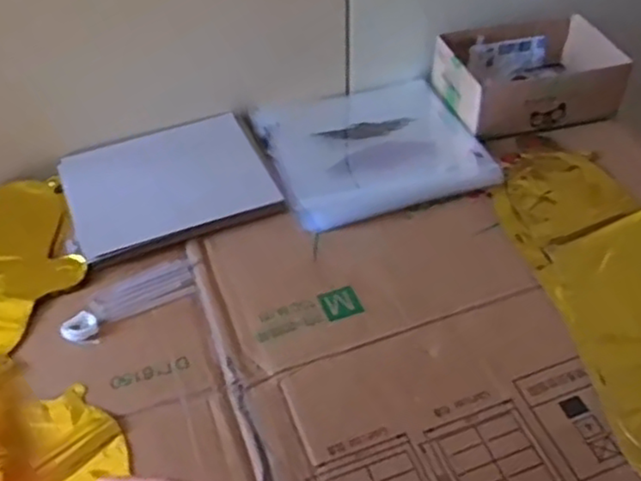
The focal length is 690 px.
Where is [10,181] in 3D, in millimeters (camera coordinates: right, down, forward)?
(-328, -62, 727)

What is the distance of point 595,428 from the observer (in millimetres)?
534

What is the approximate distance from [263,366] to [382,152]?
300 millimetres

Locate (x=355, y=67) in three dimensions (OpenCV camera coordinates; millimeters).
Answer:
(42, -211, 837)

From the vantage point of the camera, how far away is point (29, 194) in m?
0.711

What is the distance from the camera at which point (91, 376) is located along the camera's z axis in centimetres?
56.4

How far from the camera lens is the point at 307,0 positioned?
2.525 ft

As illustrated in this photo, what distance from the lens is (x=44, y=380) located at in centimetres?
55.7

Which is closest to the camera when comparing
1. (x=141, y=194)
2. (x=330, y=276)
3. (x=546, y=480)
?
(x=546, y=480)

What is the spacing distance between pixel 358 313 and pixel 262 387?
0.110 m

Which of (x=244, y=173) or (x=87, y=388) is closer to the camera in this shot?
(x=87, y=388)

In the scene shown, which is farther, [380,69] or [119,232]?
[380,69]

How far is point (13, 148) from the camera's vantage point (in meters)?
0.710

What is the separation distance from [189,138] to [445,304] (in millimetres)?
349

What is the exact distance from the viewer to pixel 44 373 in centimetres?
56.3

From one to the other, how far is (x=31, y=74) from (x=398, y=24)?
41.7 centimetres

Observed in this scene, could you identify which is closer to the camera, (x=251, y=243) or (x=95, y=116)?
(x=251, y=243)

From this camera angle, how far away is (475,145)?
2.504 feet

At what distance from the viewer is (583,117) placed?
0.822 metres

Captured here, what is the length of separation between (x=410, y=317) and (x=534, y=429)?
0.135 metres

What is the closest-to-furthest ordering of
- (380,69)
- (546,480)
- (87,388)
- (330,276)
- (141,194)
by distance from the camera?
(546,480) → (87,388) → (330,276) → (141,194) → (380,69)

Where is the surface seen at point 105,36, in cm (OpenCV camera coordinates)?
(-22.1, -21.0, 70.5)

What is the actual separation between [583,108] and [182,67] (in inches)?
18.55
